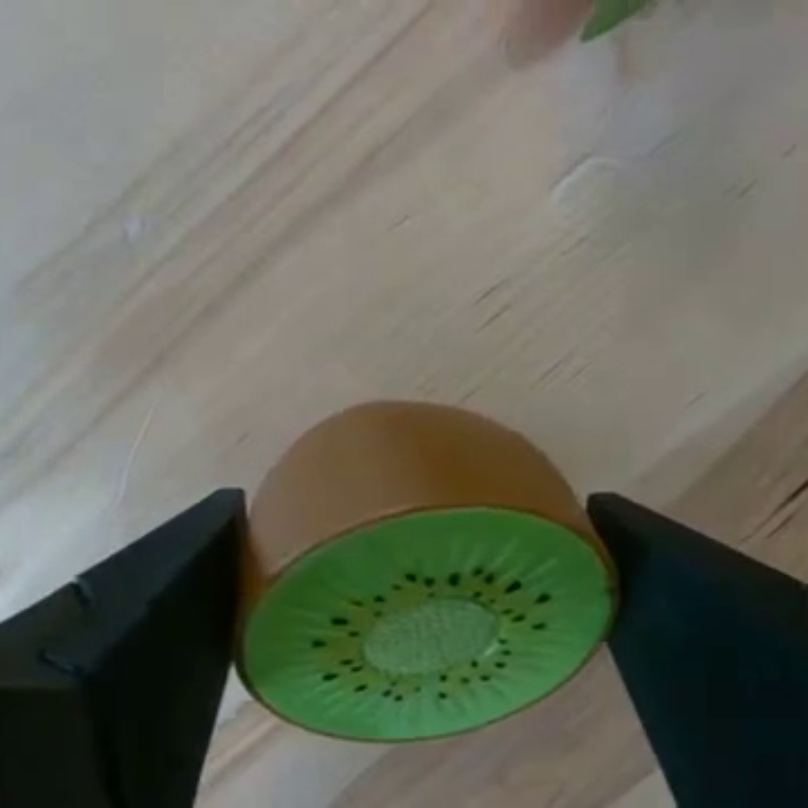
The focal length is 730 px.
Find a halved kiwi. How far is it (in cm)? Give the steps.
Location: (429, 580)
Edges: (250, 558), (614, 593)
Size in pixels = √((614 - 250)² + (593 - 558)²) = 366 px
True size ≈ 4.5 cm
Distance from the camera = focal length · true size / size in pixels = 730 · 4.5 / 366 = 9.0 cm
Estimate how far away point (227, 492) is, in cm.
10.5
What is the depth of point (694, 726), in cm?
7.7
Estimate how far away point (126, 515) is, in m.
0.119
